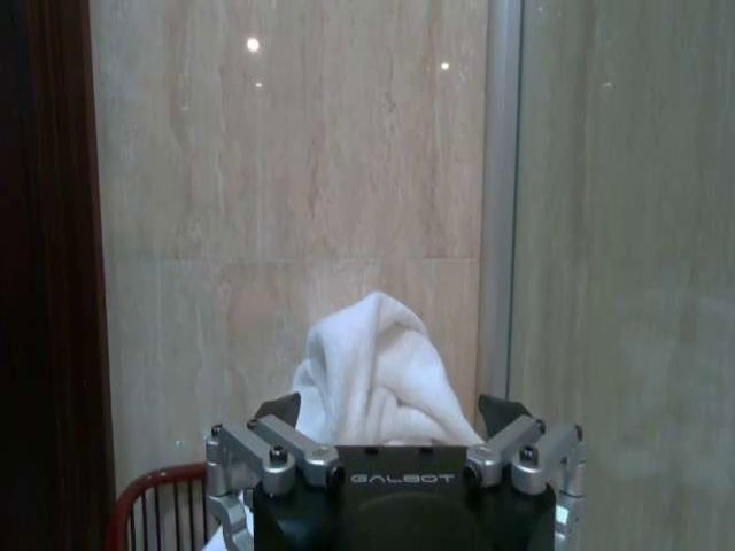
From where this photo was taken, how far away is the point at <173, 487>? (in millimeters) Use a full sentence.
The point at <173, 487> appears at a camera distance of 458 millimeters.

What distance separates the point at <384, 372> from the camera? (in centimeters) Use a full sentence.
The point at <384, 372> has a depth from the camera of 38.7 centimeters.

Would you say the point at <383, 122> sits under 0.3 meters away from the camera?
No

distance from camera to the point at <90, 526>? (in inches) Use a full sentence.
From the lens, the point at <90, 526> is about 17.0 inches away.

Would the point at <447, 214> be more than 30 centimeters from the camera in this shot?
Yes

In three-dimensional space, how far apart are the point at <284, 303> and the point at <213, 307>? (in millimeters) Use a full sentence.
The segment joining the point at <284, 303> and the point at <213, 307> has a length of 87 millimeters.

